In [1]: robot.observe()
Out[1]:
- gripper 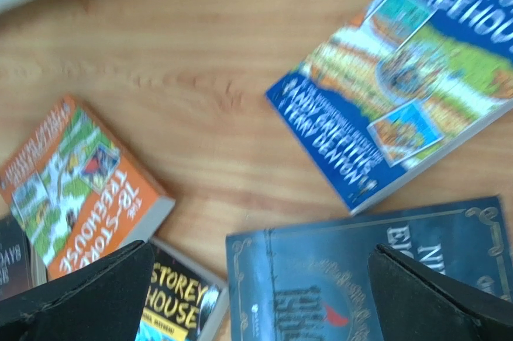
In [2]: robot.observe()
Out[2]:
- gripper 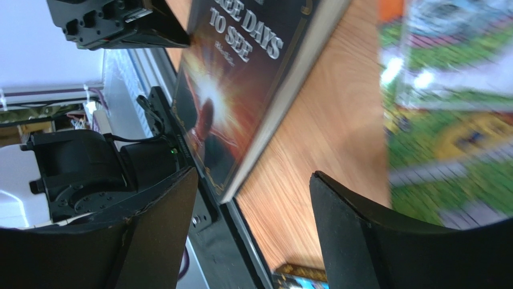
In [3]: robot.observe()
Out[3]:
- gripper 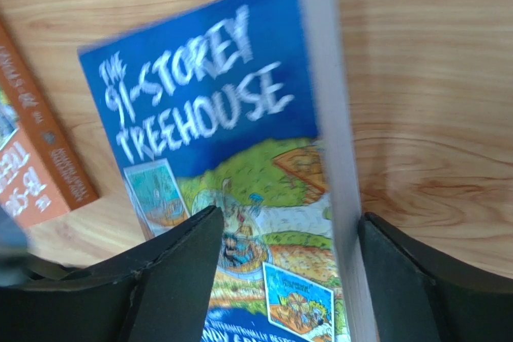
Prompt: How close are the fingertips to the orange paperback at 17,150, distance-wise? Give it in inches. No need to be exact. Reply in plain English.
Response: Distance is 8 inches.

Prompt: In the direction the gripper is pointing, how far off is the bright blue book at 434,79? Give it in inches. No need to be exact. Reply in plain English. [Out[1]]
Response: 6 inches more.

